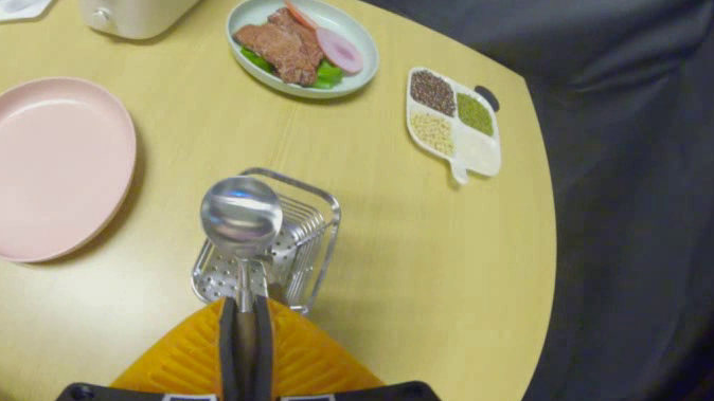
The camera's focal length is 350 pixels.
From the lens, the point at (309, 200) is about 337 mm away.
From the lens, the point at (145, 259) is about 256 mm away.
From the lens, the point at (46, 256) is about 192 mm away.
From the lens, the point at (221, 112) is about 339 mm away.
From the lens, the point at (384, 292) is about 340 mm away.
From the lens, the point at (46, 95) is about 237 mm away.
